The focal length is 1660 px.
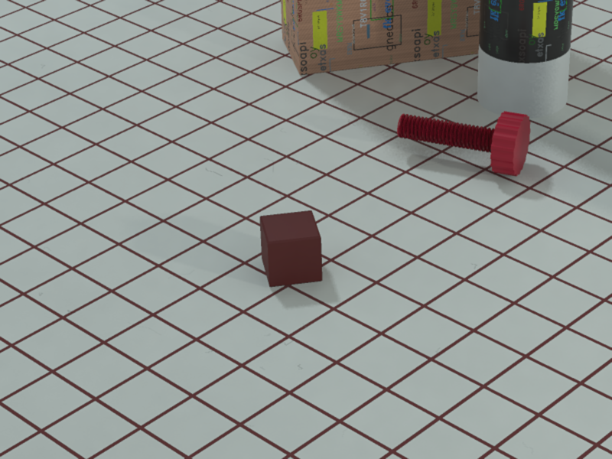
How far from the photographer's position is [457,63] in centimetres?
116.1

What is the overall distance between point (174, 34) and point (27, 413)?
0.45 m

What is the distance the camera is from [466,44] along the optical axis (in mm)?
1165

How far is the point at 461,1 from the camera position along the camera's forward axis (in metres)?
1.15

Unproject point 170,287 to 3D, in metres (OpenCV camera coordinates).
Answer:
(-0.076, 0.032, 0.928)

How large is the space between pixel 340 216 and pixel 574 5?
1.135 feet

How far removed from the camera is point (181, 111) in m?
1.11

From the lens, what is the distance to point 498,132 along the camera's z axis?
100.4 cm

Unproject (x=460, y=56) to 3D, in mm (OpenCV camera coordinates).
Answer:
(109, -122, 1170)

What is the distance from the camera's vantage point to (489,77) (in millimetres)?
1086

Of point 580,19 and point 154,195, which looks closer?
point 154,195

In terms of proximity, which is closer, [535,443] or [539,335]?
[535,443]

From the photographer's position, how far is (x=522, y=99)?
3.545ft

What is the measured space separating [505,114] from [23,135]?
31.6cm

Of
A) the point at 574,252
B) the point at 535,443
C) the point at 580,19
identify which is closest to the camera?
the point at 535,443

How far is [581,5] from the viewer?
4.060 ft

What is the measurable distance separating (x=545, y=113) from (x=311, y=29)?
0.17 m
